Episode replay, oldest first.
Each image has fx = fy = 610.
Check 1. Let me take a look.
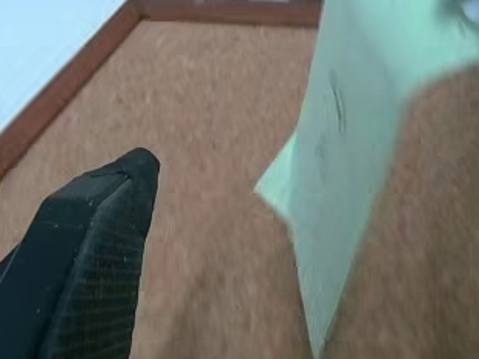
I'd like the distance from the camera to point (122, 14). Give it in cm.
Around 29 centimetres
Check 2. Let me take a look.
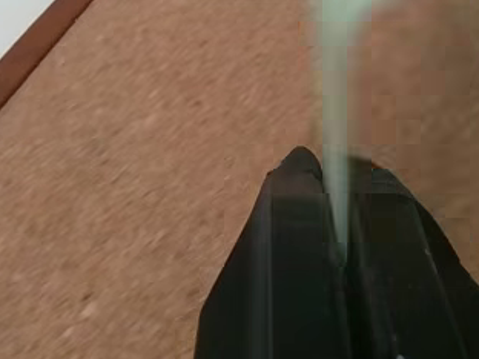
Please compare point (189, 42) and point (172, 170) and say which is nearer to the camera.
Point (172, 170)
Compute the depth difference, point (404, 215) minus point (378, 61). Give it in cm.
Around -12 centimetres
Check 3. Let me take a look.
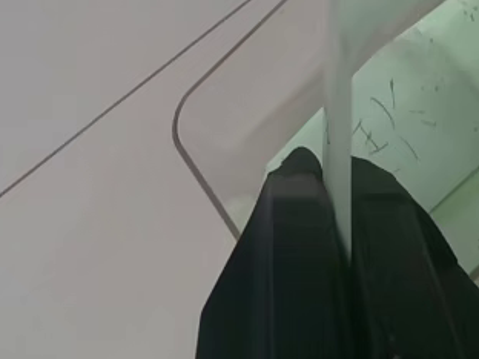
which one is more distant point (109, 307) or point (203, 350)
Point (109, 307)
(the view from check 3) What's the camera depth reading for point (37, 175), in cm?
Around 27 centimetres
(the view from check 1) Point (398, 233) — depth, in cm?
Around 17 centimetres
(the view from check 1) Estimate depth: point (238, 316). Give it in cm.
Around 17 centimetres
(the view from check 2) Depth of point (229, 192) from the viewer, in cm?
Around 17 centimetres
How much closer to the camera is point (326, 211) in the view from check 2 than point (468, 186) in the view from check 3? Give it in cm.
9 centimetres
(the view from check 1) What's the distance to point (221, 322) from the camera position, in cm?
Around 17 centimetres
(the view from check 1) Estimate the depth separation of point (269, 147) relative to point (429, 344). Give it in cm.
Around 6 centimetres
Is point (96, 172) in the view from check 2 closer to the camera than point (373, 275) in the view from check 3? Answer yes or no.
No
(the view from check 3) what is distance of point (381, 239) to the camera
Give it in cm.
Around 7 centimetres
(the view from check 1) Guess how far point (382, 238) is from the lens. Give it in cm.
Around 17 centimetres
